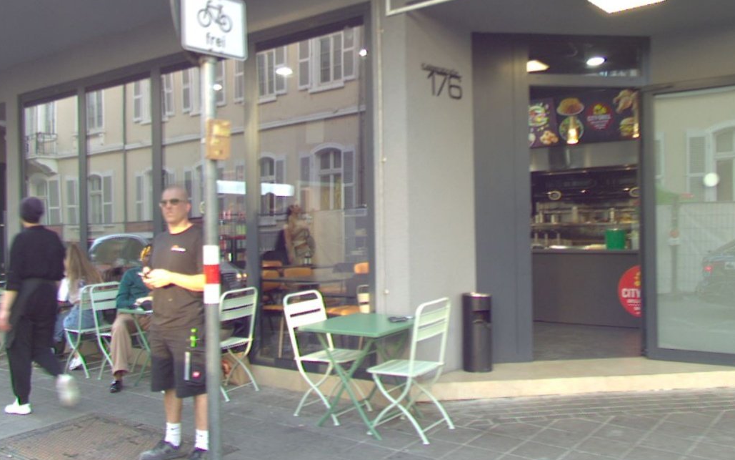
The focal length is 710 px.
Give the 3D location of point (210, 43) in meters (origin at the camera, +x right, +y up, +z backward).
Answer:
(-0.77, 0.89, -3.51)

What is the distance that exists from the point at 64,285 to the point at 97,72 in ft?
9.73

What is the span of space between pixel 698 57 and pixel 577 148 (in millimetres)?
4291

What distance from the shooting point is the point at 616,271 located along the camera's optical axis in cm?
835

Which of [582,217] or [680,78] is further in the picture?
[582,217]

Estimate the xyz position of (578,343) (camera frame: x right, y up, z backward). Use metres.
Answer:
(2.07, -1.08, -7.00)

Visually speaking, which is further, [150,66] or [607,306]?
[607,306]

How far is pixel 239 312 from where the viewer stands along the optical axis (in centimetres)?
582

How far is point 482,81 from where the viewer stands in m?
6.06

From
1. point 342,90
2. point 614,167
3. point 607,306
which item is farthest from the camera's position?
point 342,90

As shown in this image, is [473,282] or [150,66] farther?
[150,66]

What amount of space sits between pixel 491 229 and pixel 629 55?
2612mm

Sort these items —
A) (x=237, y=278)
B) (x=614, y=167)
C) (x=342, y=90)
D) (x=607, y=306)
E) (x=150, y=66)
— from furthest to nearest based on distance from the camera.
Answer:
(x=342, y=90) > (x=614, y=167) > (x=607, y=306) > (x=150, y=66) > (x=237, y=278)

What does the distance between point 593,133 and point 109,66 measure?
6404mm

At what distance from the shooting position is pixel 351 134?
68.4 feet

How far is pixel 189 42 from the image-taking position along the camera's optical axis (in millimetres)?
3592

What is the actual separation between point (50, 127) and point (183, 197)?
587cm

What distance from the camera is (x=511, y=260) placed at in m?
6.08

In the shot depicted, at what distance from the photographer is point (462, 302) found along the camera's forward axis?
19.1 ft

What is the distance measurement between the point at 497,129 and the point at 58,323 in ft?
12.8

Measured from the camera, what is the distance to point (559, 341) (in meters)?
7.04

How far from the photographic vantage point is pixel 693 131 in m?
6.07

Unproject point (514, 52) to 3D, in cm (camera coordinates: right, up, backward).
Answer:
(127, 148, -611)
